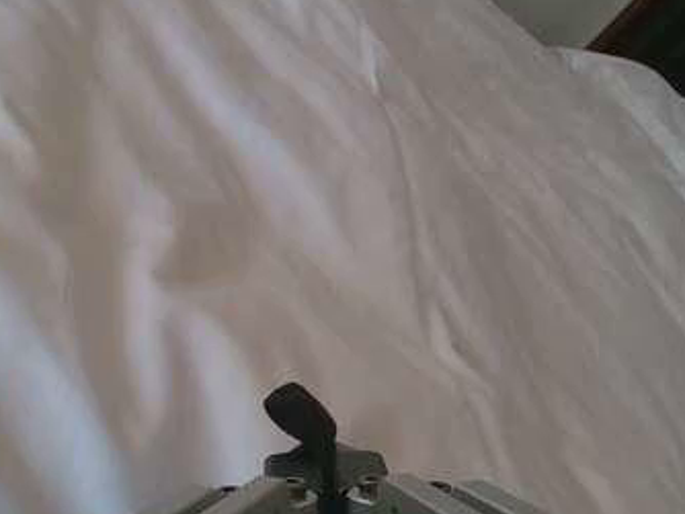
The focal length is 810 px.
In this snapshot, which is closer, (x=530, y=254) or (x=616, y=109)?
(x=530, y=254)

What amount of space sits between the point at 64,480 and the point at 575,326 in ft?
1.397

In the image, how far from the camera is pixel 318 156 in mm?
469

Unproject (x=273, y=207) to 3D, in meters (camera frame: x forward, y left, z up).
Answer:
(0.415, 0.036, 0.025)

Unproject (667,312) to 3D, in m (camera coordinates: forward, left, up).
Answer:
(0.763, -0.296, -0.051)

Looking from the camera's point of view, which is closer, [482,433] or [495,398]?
[482,433]

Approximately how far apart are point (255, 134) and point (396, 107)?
0.216 meters

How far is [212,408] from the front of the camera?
0.872 ft

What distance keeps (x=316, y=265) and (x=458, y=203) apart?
0.173 meters

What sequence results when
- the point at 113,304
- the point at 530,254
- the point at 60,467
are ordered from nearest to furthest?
the point at 60,467 → the point at 113,304 → the point at 530,254

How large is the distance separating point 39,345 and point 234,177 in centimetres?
19.2

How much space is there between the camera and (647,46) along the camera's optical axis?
3.630m

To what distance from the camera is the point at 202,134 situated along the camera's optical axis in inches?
16.57

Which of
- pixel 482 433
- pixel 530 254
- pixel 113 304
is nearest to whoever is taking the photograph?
pixel 113 304

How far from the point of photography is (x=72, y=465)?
219 millimetres

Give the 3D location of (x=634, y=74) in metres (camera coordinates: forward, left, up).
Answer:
(1.749, -0.605, 0.379)

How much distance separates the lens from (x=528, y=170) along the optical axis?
2.517ft

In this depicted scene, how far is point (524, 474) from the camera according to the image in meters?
0.344

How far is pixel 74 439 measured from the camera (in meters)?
0.224

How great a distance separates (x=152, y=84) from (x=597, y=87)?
1.423 m

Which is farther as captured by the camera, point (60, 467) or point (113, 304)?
point (113, 304)

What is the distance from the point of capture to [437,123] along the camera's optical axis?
68.4 centimetres

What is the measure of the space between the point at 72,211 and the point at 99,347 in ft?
0.214
